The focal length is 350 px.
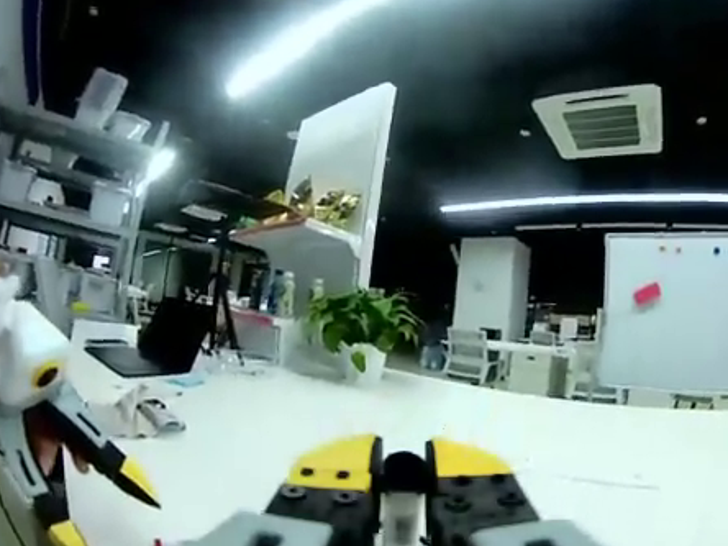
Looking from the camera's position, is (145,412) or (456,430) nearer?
(145,412)

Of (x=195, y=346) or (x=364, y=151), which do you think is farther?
(x=364, y=151)

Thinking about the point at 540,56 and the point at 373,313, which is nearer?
the point at 373,313

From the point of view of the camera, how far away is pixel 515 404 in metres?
0.893

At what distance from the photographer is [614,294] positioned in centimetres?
103.7

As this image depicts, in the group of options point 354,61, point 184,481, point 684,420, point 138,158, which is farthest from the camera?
point 354,61

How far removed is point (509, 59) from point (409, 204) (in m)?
2.995

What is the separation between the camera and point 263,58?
212.9 cm

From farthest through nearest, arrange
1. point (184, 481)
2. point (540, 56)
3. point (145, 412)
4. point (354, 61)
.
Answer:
point (354, 61) > point (540, 56) > point (145, 412) > point (184, 481)

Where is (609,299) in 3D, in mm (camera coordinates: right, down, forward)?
(906, 101, 1050)

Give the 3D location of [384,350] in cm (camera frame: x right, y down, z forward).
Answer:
(6.2, 24.3, 107.3)

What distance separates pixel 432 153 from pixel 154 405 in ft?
11.020

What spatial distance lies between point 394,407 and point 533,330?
17.089 ft

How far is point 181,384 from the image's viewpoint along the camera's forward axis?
726 millimetres

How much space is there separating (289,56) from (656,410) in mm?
2768

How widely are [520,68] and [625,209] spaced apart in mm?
3181

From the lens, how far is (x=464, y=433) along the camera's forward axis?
64.0cm

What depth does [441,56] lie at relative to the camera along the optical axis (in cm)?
198.2

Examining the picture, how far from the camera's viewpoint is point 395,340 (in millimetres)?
1101

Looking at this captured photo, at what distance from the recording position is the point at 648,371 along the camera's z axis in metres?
0.886

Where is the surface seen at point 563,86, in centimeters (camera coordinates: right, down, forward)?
(136.8, -134.4, 188.4)

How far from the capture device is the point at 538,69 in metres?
1.822

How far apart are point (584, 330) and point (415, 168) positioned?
380.3 centimetres
